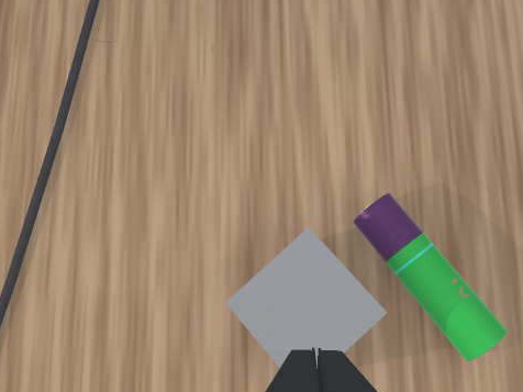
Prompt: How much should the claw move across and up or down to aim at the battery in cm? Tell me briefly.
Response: That's 4.4 cm right and 0.2 cm up.

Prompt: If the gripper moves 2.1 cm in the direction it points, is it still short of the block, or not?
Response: Yes

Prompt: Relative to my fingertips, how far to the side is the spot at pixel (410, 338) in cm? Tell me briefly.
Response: Something like 4.1 cm right.

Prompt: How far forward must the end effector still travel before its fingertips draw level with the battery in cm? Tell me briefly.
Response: About 6.1 cm along the axis.

